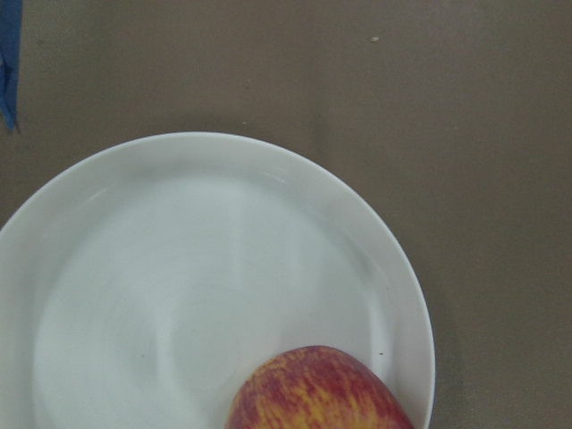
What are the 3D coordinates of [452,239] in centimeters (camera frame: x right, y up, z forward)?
(7.3, -1.0, 18.1)

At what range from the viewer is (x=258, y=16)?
18.2cm

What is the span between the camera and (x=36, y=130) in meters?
0.179

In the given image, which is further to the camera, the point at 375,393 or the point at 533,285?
the point at 533,285

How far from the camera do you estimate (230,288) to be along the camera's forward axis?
0.174 m

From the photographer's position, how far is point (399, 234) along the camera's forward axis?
7.12 inches

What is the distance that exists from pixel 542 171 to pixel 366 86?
8.7cm

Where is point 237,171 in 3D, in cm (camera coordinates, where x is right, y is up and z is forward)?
(-2.0, 1.8, 16.9)

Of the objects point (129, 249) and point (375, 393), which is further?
point (129, 249)

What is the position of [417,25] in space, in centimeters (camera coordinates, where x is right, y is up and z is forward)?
(5.8, 8.4, 18.3)

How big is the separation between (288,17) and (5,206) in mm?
147

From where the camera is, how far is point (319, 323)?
17.3 cm

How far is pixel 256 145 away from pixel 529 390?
0.158m

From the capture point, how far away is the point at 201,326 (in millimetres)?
173

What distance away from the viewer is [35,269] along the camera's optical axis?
0.167 metres

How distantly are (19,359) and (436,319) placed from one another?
176 millimetres

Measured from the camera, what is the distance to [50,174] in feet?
0.586

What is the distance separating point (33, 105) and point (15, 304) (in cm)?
8.4

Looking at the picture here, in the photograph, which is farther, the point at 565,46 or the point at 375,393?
the point at 565,46

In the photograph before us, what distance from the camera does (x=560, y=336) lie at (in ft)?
0.596

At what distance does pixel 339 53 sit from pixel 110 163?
10.7 centimetres
